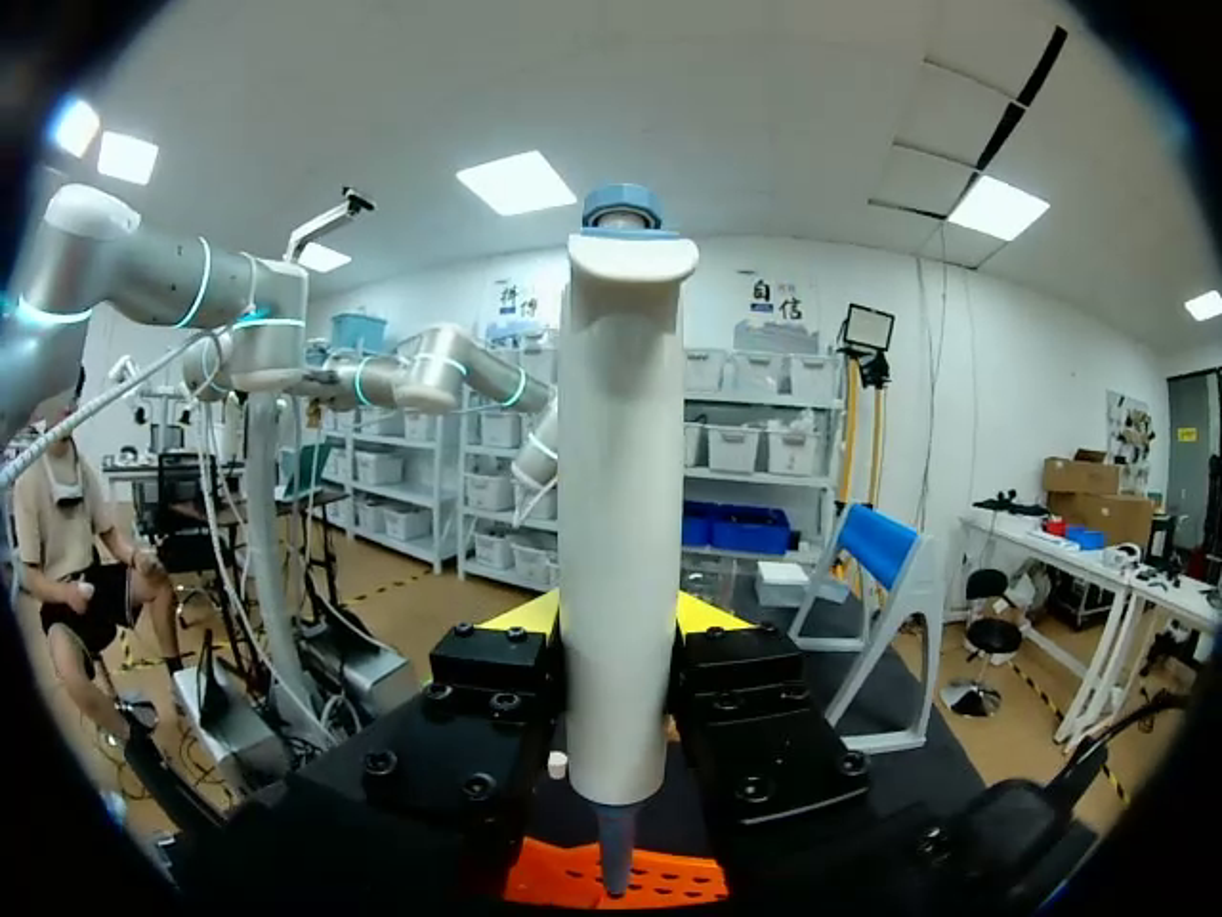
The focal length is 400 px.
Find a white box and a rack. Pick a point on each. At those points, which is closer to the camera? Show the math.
White box: pixel (732, 444), depth ≈ 201.9 cm
Rack: pixel (434, 549), depth ≈ 267.0 cm
Compare the depths: 201.9 < 267.0
Closer: white box
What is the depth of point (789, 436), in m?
1.938
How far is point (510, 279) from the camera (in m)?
3.123
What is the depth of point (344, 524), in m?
3.105
